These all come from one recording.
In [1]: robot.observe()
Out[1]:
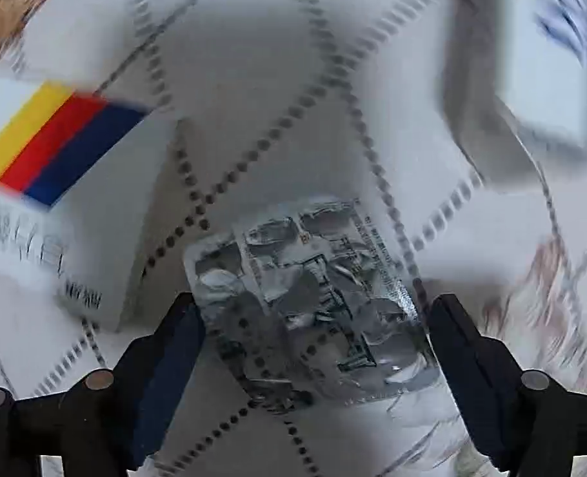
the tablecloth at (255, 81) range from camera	11.5 centimeters
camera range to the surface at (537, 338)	12.1 centimeters
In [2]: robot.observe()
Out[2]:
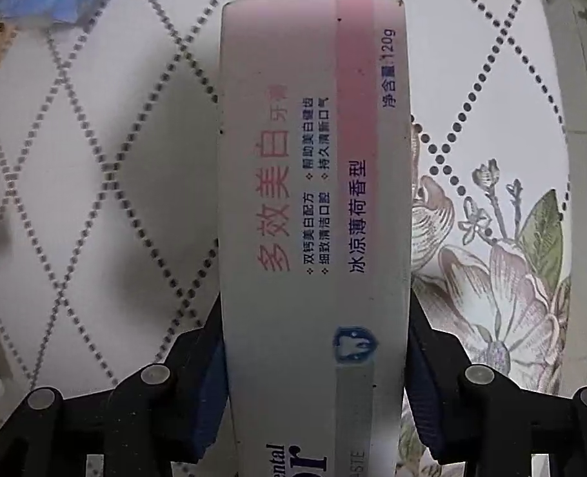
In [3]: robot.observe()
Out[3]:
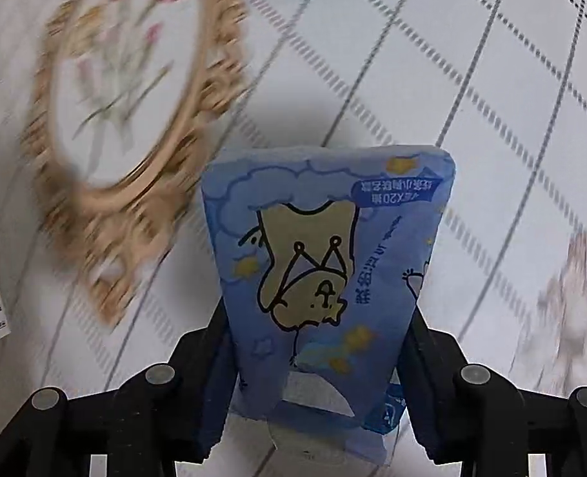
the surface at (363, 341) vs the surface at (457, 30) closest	the surface at (363, 341)
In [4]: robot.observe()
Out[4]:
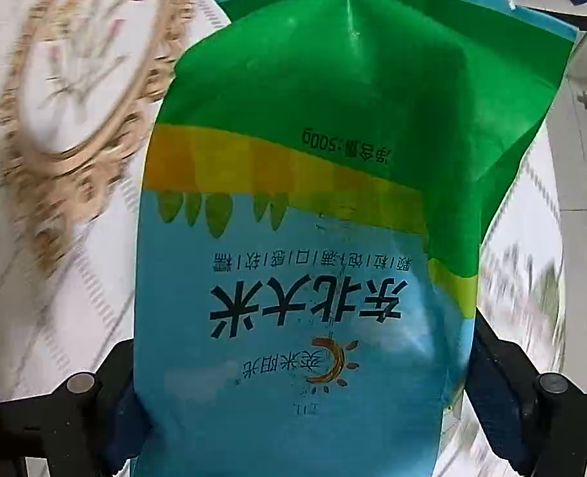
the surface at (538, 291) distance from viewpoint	20.9 centimeters
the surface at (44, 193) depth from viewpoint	25.9 centimeters
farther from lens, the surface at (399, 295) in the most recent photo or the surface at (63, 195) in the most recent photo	the surface at (63, 195) in the most recent photo
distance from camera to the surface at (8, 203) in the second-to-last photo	26.7 centimeters
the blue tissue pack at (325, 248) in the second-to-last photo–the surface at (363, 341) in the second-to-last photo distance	2.8 centimeters
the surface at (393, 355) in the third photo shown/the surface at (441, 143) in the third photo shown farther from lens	the surface at (441, 143) in the third photo shown
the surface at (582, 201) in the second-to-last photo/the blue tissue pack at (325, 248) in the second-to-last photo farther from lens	the surface at (582, 201) in the second-to-last photo
